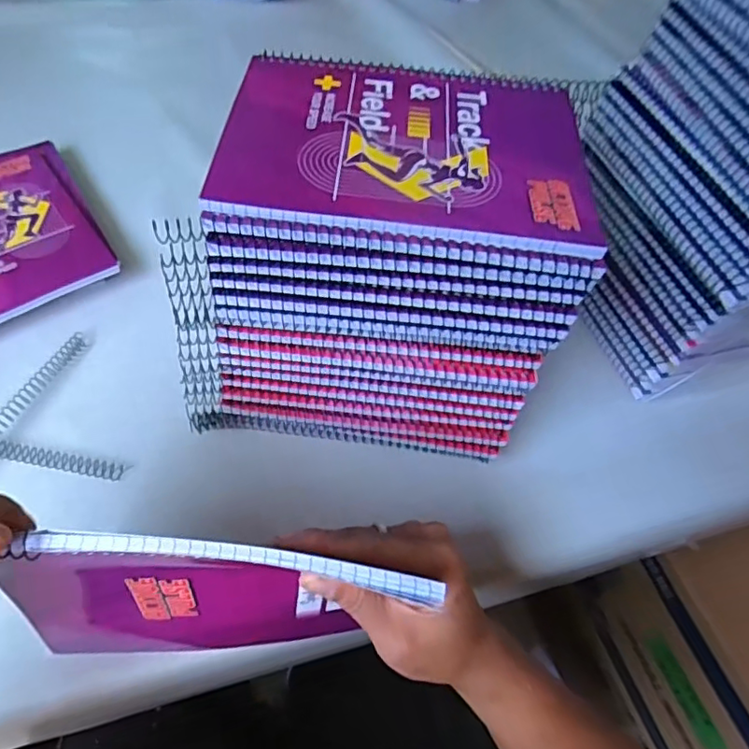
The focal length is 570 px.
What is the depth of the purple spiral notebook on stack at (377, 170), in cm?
31.3
